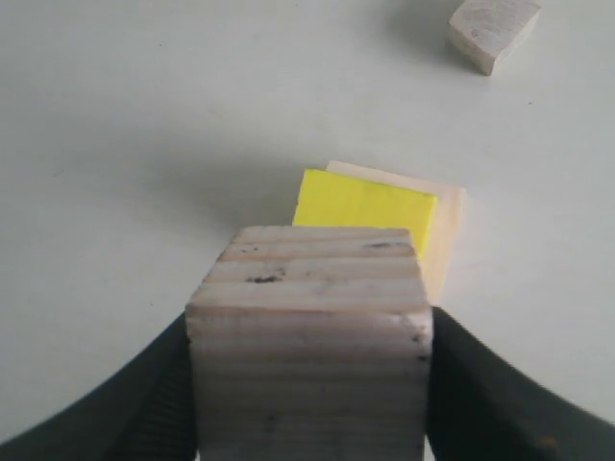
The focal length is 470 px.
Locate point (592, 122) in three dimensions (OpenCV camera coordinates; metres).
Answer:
(0.183, -0.058, 0.306)

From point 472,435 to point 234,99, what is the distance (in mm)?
342

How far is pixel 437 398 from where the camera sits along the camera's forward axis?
0.093 meters

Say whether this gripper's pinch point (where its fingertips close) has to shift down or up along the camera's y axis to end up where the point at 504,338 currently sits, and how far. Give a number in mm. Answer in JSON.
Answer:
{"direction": "down", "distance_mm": 51}

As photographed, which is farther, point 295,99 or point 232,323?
point 295,99

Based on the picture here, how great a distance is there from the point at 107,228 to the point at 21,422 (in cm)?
21.0

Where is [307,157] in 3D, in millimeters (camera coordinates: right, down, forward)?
(1, -43, 365)

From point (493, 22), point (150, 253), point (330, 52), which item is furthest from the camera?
point (150, 253)

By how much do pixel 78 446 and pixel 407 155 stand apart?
0.305 metres

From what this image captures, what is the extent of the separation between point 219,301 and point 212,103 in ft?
1.059

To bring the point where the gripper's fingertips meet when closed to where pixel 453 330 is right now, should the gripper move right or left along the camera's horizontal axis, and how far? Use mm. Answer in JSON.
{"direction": "right", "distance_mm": 28}

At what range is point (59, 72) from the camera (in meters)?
0.437

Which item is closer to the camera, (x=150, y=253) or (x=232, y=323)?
(x=232, y=323)

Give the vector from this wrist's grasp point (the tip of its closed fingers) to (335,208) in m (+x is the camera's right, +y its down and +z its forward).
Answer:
(0.012, -0.035, 0.093)

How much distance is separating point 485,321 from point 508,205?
0.081 meters

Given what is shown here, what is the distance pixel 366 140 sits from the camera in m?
0.351

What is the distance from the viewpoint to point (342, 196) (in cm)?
21.3

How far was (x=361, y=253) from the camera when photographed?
0.112m

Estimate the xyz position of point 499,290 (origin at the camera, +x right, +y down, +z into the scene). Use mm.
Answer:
(131, 53, 323)

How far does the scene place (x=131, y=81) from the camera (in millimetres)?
414

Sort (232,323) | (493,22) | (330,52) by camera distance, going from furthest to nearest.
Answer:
(330,52) → (493,22) → (232,323)

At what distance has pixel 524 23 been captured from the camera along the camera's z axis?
0.924 ft

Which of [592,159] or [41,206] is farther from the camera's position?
[41,206]

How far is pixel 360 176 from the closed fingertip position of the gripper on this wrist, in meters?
0.162

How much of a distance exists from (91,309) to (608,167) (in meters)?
0.419

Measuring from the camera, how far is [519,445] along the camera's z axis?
0.210ft

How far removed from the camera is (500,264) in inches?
12.71
